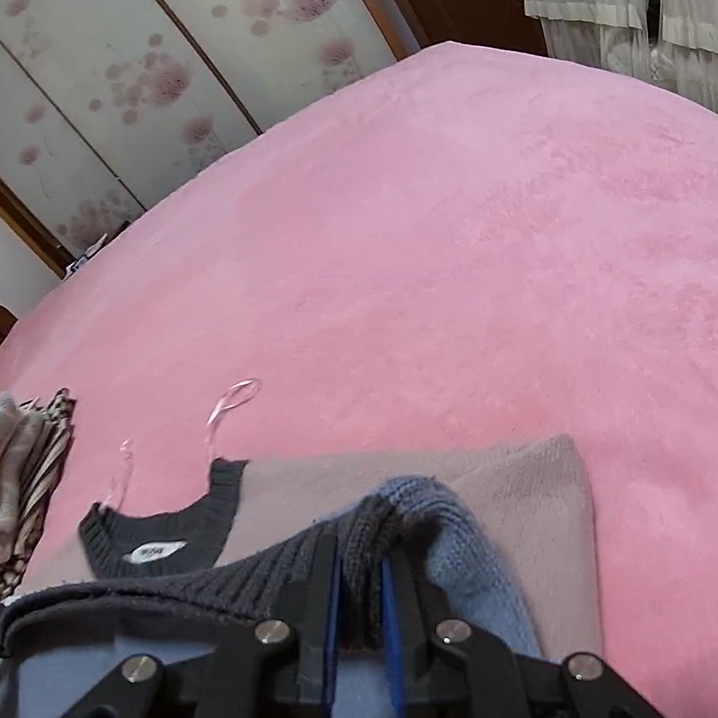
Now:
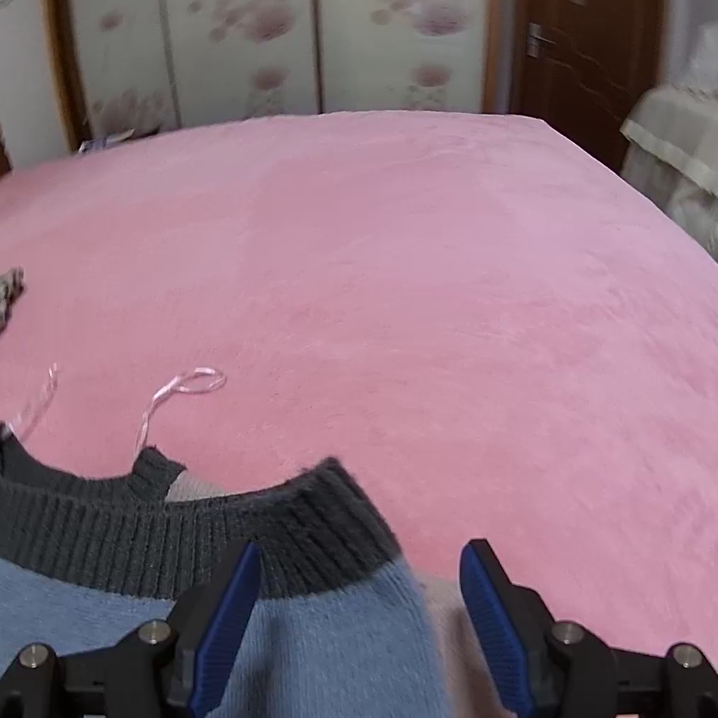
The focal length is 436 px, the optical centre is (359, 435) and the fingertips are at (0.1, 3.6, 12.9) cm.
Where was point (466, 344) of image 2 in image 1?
[443, 259]
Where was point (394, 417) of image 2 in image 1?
[402, 342]
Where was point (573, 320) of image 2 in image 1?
[529, 195]
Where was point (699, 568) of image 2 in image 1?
out of view
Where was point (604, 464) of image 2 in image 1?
[595, 298]
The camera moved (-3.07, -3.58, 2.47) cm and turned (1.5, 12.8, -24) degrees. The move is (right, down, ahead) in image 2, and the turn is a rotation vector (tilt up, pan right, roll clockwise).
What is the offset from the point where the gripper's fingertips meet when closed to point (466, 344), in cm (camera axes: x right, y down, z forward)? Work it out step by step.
In image 1: (443, 259)
Lens distortion: too large to triangulate
Estimated depth ≈ 26.9 cm
Right of the camera ≈ 6.9 cm
Down from the camera ≈ -5.8 cm
Offset = (right, down, depth) - fingertips = (6.9, -5.8, 26.9) - (0.1, 3.6, 12.9) = (6.8, -9.4, 14.0) cm
Would the fingertips close on that exact spot? no
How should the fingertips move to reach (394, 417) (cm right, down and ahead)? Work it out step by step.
In image 1: (402, 342)
Lens distortion: small
Without the rotation = (402, 342) rotated by (-1.5, -12.8, 24) degrees = (339, 359)
Shift in y = 359 - 417 = -58 px
Pixels from centre = 359 - 435 = -76 px
Depth = (focal length * move down - pixels from centre * move ahead) / shift = (436 * (-3.58) - (-76) * 2.47) / (-58) = (-1560.88 - (-187.72)) / (-58) = -1373.16 / (-58) = 23.7 cm
Right of the camera = (x - centre x) * depth / focal length = (394 - 359) * 23.7 / 436 = 1.9 cm
Down from the camera = (y - centre y) * depth / focal length = (417 - 435) * 23.7 / 436 = -1.0 cm
Offset = (right, down, depth) - fingertips = (1.9, -1.0, 23.7) - (0.1, 3.6, 12.9) = (1.8, -4.6, 10.8) cm
Would the fingertips close on that exact spot? no
